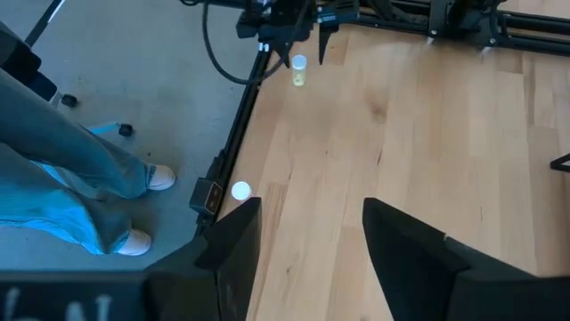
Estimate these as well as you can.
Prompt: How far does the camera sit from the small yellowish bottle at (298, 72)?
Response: The camera is separated from the small yellowish bottle at (298, 72) by 50.9 cm.

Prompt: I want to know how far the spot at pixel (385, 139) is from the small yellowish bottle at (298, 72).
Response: The spot at pixel (385, 139) and the small yellowish bottle at (298, 72) are 19.1 cm apart.

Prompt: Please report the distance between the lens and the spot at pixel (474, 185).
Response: From the lens, the spot at pixel (474, 185) is about 46.0 cm away.

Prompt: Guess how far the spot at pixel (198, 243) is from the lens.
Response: The distance from the camera to the spot at pixel (198, 243) comes out to 6.7 cm.

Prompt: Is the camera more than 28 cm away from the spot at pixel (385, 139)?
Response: Yes

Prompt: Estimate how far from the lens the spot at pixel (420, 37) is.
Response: In camera coordinates, the spot at pixel (420, 37) has a depth of 57.8 cm.

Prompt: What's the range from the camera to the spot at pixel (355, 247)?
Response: Along the camera's viewing axis, the spot at pixel (355, 247) is 43.3 cm out.

